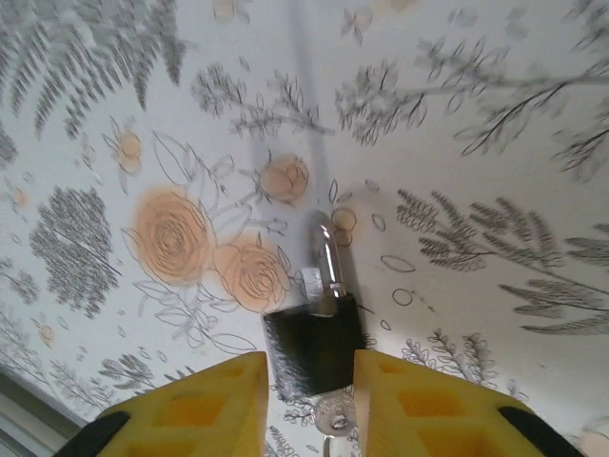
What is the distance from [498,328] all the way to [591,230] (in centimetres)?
3.8

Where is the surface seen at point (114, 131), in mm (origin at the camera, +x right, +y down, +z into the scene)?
(-83, -41, 159)

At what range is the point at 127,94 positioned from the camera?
15.4cm

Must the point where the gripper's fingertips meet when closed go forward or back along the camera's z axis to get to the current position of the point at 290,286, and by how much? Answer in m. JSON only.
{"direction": "forward", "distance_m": 0.044}

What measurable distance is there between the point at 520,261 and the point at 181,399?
0.10 meters

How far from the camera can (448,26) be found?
0.11 metres

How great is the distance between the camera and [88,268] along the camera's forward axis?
0.17 meters

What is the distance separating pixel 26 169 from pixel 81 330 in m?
0.09

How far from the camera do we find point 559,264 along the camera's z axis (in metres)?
0.10

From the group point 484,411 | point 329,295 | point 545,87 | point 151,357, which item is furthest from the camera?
point 151,357

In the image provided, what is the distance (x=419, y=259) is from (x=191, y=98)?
0.338ft

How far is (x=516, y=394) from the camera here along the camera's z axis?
0.11 metres

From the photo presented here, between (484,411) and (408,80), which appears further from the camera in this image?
(408,80)

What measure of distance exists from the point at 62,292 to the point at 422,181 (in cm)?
17.9

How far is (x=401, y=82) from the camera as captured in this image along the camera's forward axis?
0.376 ft

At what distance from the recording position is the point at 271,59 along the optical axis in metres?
0.13

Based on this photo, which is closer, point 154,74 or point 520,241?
point 520,241

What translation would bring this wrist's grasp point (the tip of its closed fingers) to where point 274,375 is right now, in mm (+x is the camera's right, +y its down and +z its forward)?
(-13, 17, 38)

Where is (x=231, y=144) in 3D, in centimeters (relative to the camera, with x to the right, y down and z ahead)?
(-2.8, -3.1, 13.9)

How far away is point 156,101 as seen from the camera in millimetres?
149

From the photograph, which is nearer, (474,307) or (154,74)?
(474,307)

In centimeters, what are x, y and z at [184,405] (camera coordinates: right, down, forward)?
(-2.4, 3.4, 7.1)

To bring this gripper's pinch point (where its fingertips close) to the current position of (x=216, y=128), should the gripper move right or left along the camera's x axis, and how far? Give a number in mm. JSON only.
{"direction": "left", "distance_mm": 36}

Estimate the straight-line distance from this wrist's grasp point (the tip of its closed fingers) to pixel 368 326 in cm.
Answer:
4.0

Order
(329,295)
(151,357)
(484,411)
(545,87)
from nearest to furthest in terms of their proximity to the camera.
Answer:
(484,411) → (545,87) → (329,295) → (151,357)

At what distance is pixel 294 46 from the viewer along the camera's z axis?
0.12 metres
